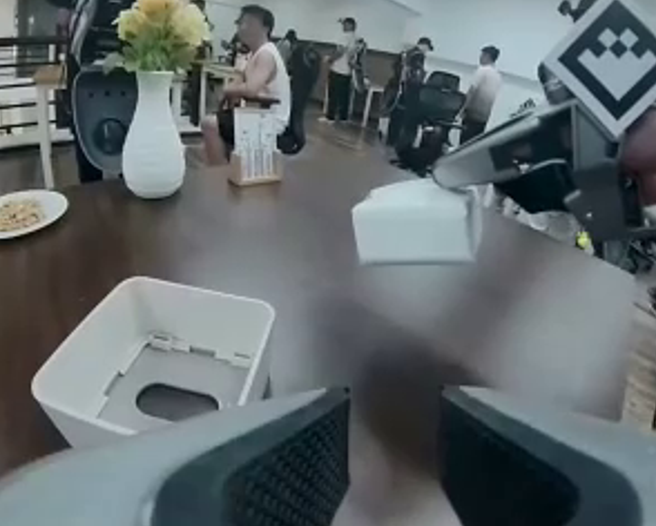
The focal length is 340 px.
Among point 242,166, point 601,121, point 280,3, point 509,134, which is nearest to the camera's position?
point 601,121

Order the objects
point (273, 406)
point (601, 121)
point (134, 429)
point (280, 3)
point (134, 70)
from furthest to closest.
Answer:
point (280, 3), point (134, 70), point (134, 429), point (601, 121), point (273, 406)

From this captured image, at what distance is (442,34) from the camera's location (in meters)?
3.782

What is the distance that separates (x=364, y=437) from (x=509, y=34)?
4790mm

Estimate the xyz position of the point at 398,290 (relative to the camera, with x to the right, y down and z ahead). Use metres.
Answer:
(0.087, 0.036, 0.417)

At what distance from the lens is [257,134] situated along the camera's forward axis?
25.22 inches

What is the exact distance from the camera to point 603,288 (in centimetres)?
47.1

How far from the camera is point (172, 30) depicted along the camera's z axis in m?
0.430

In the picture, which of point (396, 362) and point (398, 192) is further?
point (396, 362)

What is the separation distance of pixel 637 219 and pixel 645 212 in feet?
0.045

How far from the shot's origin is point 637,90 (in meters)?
0.121

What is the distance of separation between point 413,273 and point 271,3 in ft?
15.882

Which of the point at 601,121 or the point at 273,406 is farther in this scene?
the point at 601,121

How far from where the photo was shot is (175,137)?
1.745 ft

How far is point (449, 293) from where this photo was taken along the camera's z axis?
42.5 cm

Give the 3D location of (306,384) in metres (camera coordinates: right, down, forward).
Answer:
(-0.020, 0.104, 0.287)

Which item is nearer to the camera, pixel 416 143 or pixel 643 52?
pixel 643 52

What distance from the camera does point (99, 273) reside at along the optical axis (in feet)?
1.214

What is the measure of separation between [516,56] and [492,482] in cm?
472.8

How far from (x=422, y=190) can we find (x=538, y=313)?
0.281 metres

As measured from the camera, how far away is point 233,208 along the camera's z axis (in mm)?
559

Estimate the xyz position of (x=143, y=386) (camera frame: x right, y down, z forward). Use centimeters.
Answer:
(-14.9, 10.0, 26.0)

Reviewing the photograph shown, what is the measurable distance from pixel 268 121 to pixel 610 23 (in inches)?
24.44
